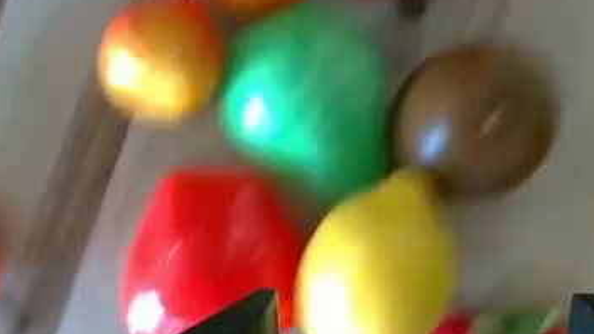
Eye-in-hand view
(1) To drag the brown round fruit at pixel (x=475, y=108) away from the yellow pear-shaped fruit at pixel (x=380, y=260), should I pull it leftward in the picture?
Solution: no
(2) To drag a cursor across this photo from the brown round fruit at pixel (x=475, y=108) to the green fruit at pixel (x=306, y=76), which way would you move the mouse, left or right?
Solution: left
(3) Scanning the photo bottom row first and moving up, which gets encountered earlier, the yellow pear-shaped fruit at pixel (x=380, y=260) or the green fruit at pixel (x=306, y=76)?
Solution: the yellow pear-shaped fruit
